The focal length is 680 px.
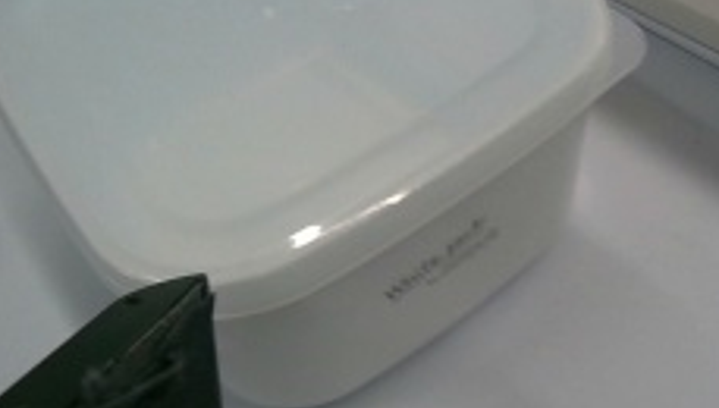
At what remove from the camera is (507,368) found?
161 mm

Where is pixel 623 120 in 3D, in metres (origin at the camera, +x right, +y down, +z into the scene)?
(0.081, -0.026, 0.205)

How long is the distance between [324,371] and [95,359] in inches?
3.19

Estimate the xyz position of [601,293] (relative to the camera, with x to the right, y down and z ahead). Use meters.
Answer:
(0.062, 0.023, 0.169)

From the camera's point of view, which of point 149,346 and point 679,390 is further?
point 679,390

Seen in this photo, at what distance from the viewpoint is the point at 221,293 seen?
11.0 centimetres

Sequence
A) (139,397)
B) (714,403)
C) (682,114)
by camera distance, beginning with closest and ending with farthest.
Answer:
(139,397)
(714,403)
(682,114)

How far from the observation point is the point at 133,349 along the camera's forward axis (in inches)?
2.93

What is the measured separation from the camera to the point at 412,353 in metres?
0.168

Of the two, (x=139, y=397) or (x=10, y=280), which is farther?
(x=10, y=280)

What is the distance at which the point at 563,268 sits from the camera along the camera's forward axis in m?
0.176

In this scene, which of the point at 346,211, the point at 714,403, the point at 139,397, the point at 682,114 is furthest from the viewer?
the point at 682,114

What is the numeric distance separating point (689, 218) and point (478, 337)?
68 millimetres

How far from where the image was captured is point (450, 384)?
0.161m

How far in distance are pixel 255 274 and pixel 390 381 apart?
7.0cm

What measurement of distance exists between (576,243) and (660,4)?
0.091 metres

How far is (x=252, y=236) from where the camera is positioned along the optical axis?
0.365 feet

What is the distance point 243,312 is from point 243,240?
1.2 cm

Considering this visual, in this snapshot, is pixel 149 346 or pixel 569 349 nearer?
pixel 149 346

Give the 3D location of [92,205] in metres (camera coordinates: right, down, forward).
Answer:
(-0.045, 0.001, 0.124)

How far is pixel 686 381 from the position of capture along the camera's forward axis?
150mm

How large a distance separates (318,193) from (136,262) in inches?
1.23

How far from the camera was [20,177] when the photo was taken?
0.233 meters
